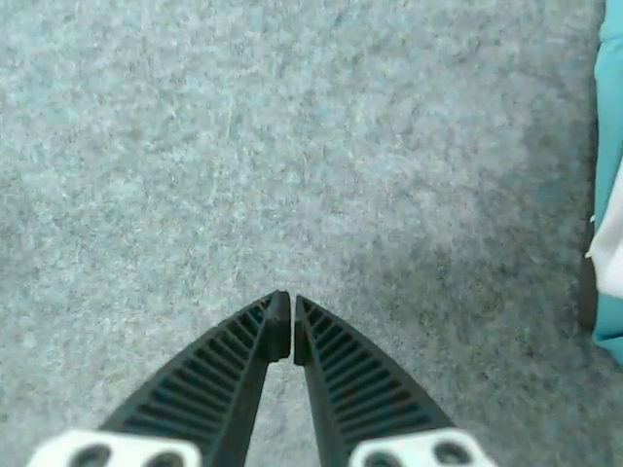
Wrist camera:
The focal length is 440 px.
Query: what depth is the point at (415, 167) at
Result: 19.7 centimeters
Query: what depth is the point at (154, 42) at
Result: 23.9 centimeters
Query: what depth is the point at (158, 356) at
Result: 18.9 centimeters
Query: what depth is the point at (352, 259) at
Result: 19.0 centimeters
